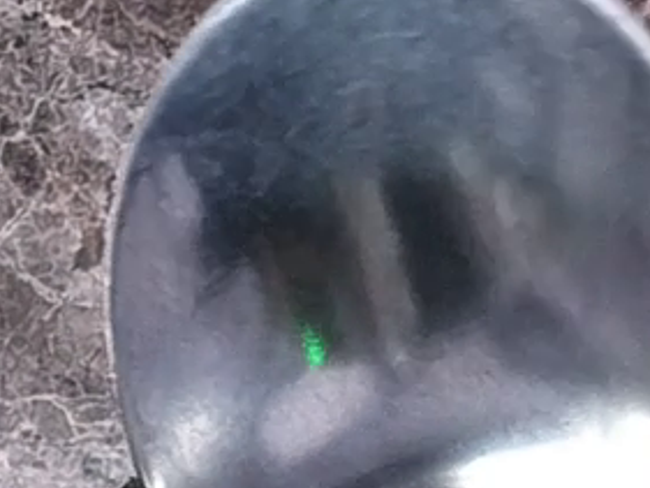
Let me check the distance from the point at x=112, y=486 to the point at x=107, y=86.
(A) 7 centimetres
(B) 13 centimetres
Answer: A
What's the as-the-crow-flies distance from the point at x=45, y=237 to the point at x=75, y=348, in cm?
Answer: 2 centimetres
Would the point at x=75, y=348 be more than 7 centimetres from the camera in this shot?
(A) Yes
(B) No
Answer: A
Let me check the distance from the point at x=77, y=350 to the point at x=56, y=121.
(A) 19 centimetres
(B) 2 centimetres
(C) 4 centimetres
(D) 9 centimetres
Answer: C
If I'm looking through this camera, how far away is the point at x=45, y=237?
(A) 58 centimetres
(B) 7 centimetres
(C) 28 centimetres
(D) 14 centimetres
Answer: D
